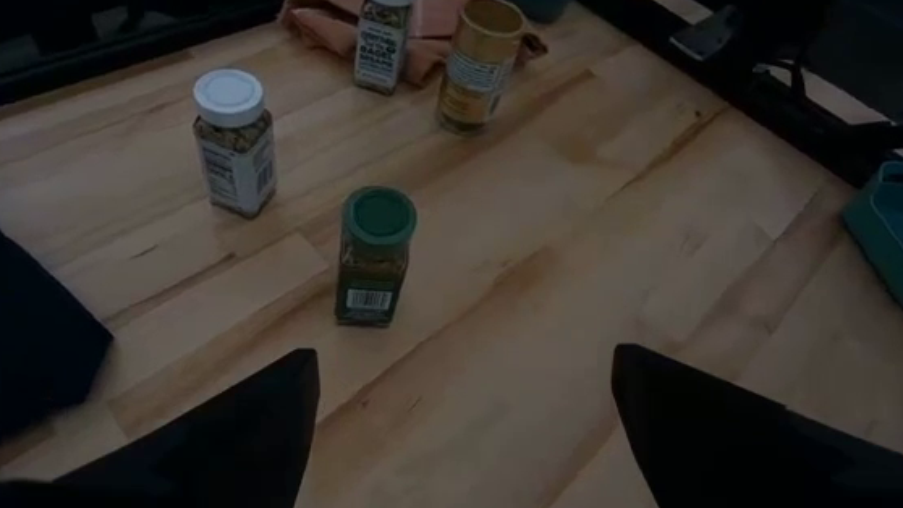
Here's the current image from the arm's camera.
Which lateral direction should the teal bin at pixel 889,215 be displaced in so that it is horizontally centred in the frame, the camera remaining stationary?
left
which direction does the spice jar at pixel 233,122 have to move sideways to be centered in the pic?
right
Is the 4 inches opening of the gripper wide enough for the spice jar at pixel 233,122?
Yes
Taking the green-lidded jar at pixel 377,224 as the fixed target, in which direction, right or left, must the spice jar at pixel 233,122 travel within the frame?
right
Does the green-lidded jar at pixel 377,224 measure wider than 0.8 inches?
Yes
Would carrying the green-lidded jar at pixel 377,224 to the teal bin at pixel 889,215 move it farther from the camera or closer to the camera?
farther
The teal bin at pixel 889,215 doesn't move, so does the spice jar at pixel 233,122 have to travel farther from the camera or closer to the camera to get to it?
farther
